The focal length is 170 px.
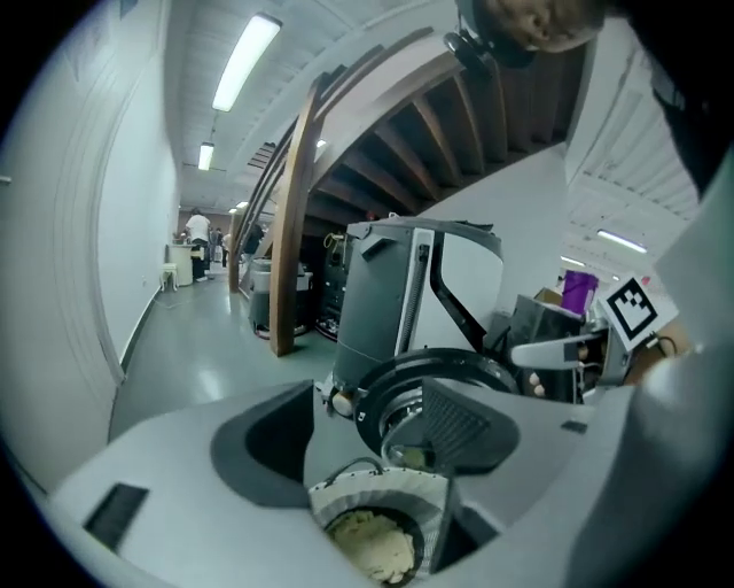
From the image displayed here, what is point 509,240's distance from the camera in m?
1.33

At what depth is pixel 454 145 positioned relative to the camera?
3.456 feet

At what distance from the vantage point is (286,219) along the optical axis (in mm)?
1048

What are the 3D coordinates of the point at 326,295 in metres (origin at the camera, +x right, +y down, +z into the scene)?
(-0.425, 0.016, 1.751)

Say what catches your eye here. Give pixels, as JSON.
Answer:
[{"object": "basket", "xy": [344, 496]}]

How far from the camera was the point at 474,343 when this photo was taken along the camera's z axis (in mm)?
585

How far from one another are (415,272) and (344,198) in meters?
1.08

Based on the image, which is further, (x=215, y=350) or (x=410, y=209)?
(x=410, y=209)

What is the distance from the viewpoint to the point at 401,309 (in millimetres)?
652

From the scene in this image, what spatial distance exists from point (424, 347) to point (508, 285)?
140.9 centimetres

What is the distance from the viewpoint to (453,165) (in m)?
1.23

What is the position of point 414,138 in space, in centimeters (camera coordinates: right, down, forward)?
(33.3, -110.1, 94.8)

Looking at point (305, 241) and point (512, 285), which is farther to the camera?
point (305, 241)

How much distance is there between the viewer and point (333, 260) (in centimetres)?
165.0

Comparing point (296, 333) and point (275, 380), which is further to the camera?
point (296, 333)

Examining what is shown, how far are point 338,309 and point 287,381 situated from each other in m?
0.81

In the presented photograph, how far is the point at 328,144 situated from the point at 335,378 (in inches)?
58.89

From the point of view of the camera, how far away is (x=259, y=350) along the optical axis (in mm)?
1306
